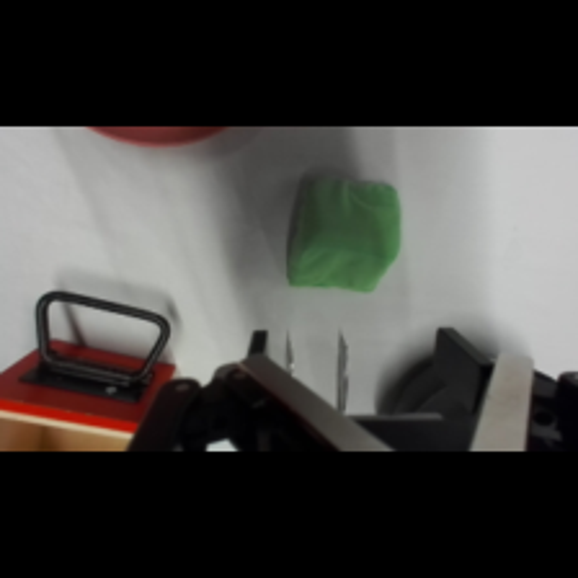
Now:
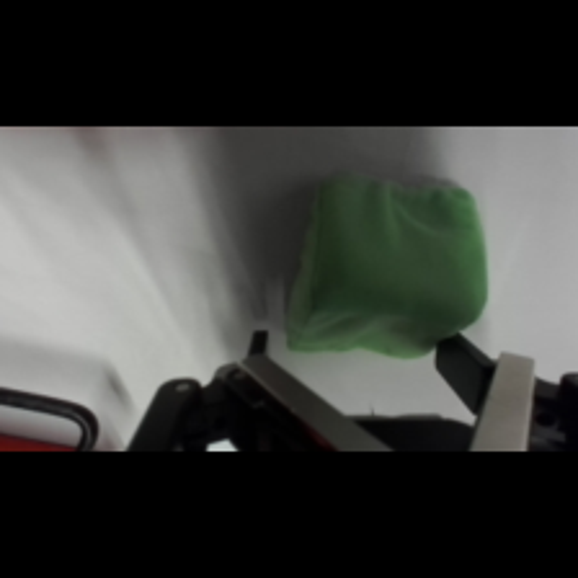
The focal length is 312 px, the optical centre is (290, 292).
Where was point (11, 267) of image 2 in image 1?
[114, 228]
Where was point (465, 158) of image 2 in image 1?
[392, 169]
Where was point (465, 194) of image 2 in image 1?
[391, 188]
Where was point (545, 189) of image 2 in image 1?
[437, 188]
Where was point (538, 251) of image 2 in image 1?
[436, 224]
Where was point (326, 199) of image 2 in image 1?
[313, 189]
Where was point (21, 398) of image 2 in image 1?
[123, 309]
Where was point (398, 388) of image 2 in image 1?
[357, 313]
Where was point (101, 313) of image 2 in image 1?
[169, 260]
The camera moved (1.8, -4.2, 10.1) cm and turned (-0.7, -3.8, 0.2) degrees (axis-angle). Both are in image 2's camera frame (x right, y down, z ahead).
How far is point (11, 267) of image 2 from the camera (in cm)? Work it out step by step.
In image 1: (114, 228)
Lens distortion: small
With the camera's turn undone = (114, 228) rotated by (0.7, 3.8, -0.2) degrees = (140, 227)
Disparity in x = 140 − 11 = 129 px
Pixels from centre = 140 − 290 = -150 px
Depth = (focal length × move right − pixels from centre × move ahead) / disparity = (312 × 1.8 − (-150) × 10.1) / 129 = (561.6 − (-1515)) / 129 = 2076.6 / 129 = 16.1 cm
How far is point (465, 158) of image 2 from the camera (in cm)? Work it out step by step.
In image 1: (392, 169)
Lens distortion: small
With the camera's turn undone = (392, 169) rotated by (0.7, 3.8, -0.2) degrees = (416, 161)
Disparity in x = 416 − 465 = -49 px
Pixels from centre = 416 − 290 = 126 px
Depth = (focal length × move right − pixels from centre × move ahead) / disparity = (312 × 1.8 − 126 × 10.1) / (-49) = (561.6 − 1272.6) / (-49) = -711 / (-49) = 14.5 cm
